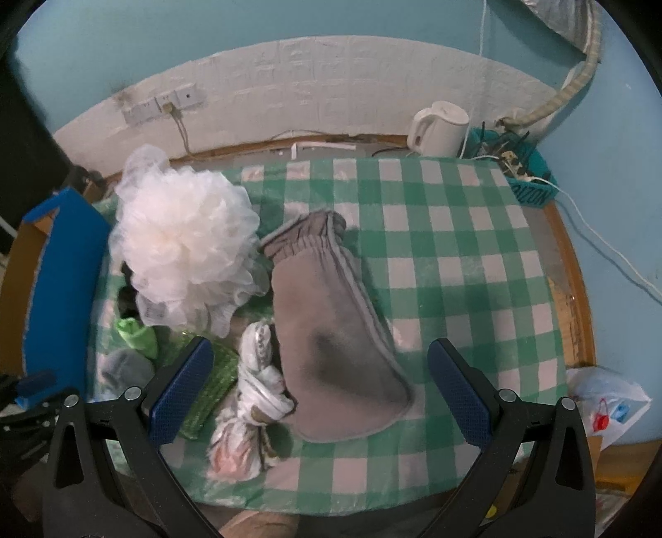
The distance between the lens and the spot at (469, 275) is 258mm.
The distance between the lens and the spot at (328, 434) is 188mm.
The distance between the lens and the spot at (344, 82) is 626mm.
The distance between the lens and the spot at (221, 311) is 216mm.
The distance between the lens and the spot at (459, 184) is 299mm.
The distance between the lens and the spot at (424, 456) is 174mm.
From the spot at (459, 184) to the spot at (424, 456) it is 327mm.
